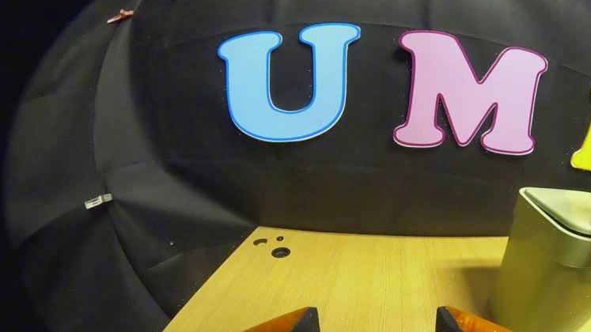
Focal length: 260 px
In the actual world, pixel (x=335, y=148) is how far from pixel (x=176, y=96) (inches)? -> Around 18.3in, point to point.
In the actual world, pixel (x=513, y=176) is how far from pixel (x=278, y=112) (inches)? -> Around 23.5in, point to point.
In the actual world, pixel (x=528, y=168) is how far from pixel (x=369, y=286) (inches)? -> Around 20.0in, point to point.
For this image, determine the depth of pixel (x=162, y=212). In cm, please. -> Roughly 72.0cm from the viewpoint.
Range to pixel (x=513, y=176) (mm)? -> It's 450mm away.
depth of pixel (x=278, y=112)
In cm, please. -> Around 55.7cm.
